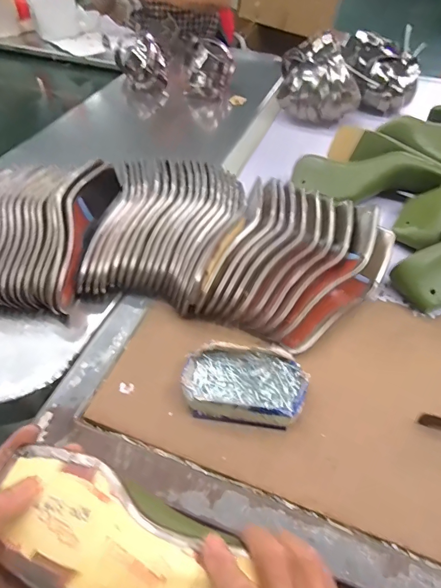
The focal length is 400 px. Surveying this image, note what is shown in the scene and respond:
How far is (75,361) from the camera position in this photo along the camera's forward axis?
18.27 inches

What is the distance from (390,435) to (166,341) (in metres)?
0.265

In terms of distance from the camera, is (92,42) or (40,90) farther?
(40,90)

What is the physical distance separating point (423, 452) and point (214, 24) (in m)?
1.362

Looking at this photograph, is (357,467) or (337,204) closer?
(357,467)

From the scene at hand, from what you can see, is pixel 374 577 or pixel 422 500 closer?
pixel 374 577

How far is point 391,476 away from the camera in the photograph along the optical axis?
0.385 metres

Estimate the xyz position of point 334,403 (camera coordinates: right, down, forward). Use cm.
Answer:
(12.4, 12.0, 43.2)

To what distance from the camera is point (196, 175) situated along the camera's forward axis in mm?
574

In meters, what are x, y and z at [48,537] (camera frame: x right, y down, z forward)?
(-0.112, 0.159, 0.258)

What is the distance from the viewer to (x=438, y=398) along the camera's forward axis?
42.8 cm

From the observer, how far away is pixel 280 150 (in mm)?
780

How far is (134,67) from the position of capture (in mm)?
889

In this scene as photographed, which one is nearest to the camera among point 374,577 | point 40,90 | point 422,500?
point 374,577

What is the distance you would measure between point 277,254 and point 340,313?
0.107m

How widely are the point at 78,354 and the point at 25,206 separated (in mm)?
221

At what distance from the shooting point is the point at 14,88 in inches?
49.66

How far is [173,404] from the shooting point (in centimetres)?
42.8

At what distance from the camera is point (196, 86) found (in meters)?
0.893

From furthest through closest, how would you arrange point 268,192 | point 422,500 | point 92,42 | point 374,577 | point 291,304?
point 92,42, point 268,192, point 291,304, point 422,500, point 374,577

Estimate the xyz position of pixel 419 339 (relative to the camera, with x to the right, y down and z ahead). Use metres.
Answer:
(0.245, 0.056, 0.487)

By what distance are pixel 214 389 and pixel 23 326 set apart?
0.871ft

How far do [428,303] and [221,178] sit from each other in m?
0.323
